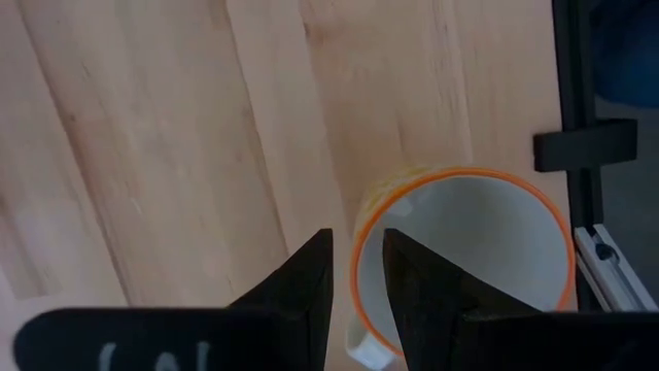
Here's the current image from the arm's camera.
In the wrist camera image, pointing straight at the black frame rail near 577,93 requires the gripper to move up.
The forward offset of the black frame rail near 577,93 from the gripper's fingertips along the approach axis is 12.7 cm.
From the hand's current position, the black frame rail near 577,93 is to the right.
